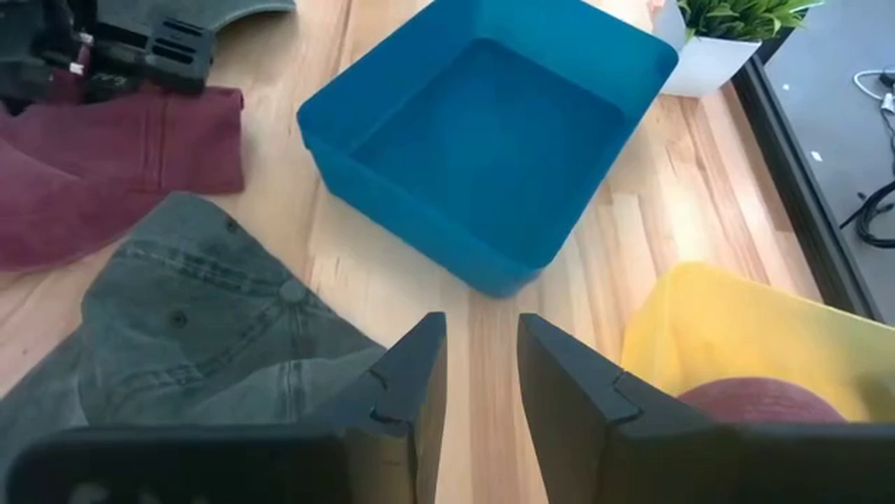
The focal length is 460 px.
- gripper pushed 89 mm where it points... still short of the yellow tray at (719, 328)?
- Yes.
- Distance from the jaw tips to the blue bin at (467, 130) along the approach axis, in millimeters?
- Around 300 mm to go.
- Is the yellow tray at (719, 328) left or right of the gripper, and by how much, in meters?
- 0.169 m right, roughly.
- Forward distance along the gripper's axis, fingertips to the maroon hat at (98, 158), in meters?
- The maroon hat at (98, 158) is 0.188 m ahead.
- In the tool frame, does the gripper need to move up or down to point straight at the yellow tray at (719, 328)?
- The gripper should go down.
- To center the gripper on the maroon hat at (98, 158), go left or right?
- Going by the photo, left.
